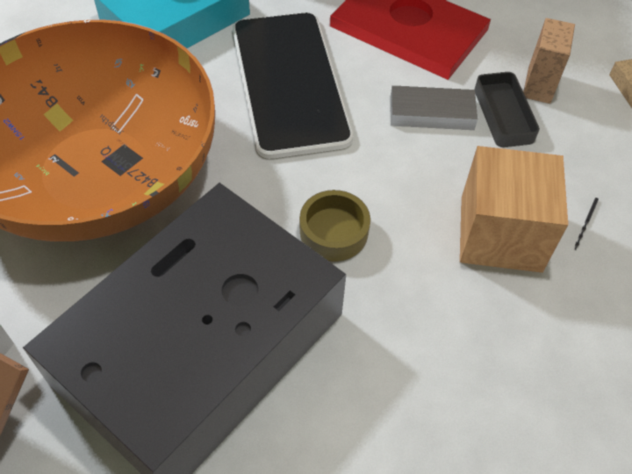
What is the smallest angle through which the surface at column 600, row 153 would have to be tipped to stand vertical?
90 degrees.

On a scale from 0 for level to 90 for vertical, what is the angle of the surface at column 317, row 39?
1 degree.

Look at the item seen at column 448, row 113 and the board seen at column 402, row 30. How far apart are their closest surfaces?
0.9 inches.

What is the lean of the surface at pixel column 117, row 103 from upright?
60 degrees.

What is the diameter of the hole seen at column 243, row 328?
0.4 inches.

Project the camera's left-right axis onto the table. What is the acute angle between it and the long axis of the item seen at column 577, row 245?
61 degrees.

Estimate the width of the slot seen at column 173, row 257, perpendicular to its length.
0.4 inches.

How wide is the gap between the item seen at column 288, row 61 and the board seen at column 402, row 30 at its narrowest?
0.4 inches.

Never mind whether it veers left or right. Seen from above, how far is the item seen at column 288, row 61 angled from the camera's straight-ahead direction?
13 degrees.

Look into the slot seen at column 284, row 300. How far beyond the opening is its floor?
0.3 inches.

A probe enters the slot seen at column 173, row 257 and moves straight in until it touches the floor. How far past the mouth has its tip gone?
0.6 inches.

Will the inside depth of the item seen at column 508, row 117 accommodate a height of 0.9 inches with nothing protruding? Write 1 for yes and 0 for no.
0

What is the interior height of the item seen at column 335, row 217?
0.6 inches.

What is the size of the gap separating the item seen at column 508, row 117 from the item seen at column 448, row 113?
0.2 inches.

